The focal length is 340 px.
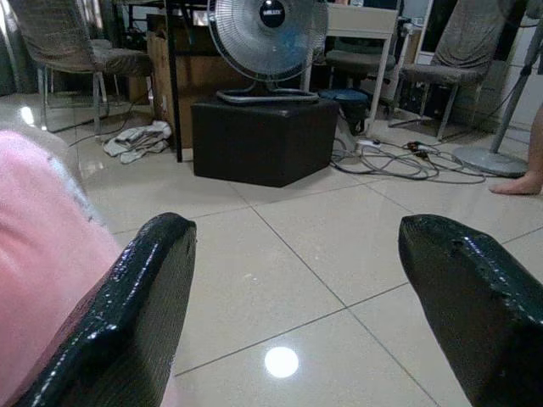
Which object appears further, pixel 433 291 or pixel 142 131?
pixel 142 131

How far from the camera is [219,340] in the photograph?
71.3 cm

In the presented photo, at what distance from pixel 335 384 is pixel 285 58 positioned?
3.547 feet

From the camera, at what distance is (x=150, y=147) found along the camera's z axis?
5.104ft

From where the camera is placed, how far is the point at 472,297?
2.75 inches

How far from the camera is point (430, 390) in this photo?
0.641 metres

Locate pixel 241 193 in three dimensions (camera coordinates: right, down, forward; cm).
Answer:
(-11.0, -2.7, 126.3)

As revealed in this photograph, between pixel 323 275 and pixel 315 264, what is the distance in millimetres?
47

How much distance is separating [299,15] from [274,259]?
2.956 feet

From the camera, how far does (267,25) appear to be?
121.2cm

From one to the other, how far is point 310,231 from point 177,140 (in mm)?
745

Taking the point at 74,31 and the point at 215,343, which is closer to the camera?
the point at 215,343

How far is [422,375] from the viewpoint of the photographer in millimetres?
669

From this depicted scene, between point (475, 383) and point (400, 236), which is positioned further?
point (400, 236)

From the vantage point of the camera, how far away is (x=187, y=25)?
135.2 centimetres

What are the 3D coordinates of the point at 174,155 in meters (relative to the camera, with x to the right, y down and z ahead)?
(-0.436, -0.206, 1.547)

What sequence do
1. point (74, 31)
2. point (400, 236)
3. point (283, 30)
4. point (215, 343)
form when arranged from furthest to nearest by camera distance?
point (74, 31) > point (283, 30) > point (215, 343) > point (400, 236)

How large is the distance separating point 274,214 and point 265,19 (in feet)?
2.256

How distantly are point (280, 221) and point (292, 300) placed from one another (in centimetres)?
33.6

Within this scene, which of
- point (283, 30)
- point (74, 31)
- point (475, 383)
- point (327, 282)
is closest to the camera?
point (475, 383)

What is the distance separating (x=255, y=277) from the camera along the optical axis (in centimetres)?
87.6

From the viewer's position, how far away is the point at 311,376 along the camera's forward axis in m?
0.654

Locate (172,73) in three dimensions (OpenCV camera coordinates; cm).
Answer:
(-38.9, -50.5, 135.1)
